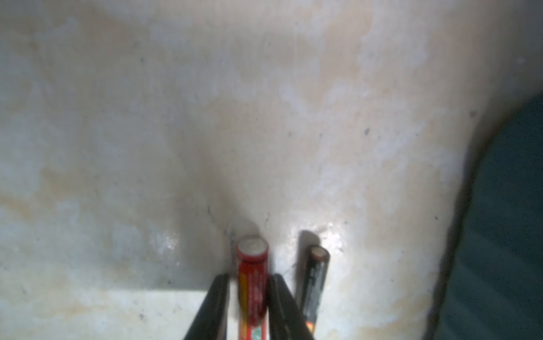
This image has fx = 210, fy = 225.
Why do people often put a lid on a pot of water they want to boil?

A lid keeps the heat in, so the water boils sooner.

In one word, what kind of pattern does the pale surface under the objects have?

Mottled

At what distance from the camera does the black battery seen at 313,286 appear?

93 millimeters

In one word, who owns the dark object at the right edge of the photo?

Unknown

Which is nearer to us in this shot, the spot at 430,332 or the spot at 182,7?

The spot at 182,7

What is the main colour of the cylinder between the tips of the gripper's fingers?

The cylinder between the fingertips is mainly red.

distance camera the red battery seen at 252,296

84 millimeters

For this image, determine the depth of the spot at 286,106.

80 millimeters

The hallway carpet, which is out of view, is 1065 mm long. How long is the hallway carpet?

The hallway carpet is 1065 mm long.

